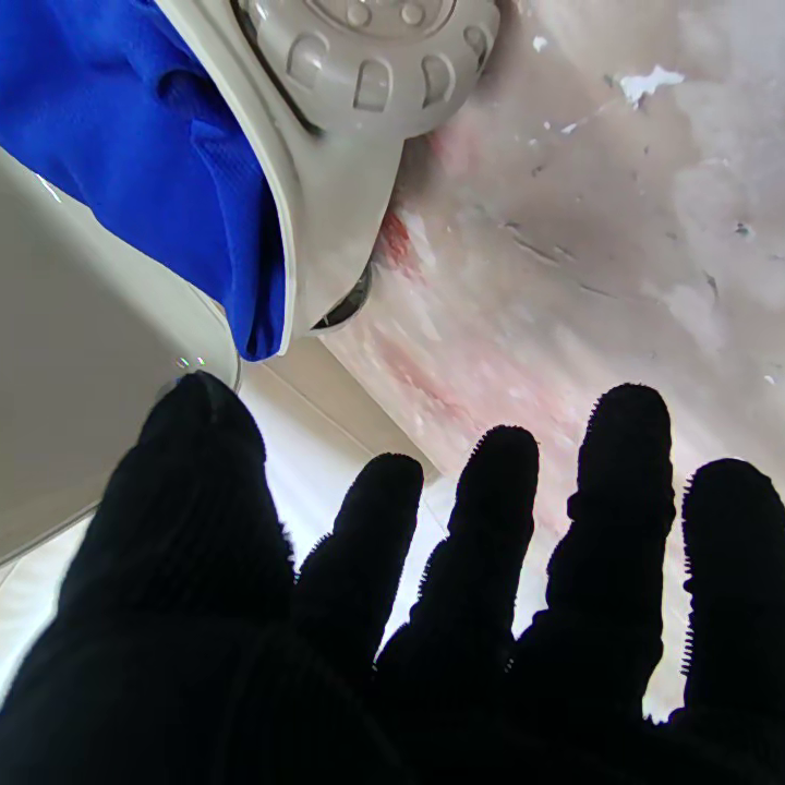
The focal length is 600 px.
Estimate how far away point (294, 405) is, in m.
0.509
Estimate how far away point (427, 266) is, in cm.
25.4
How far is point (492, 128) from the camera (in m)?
0.168
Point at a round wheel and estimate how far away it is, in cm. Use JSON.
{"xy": [375, 61], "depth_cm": 12.3}
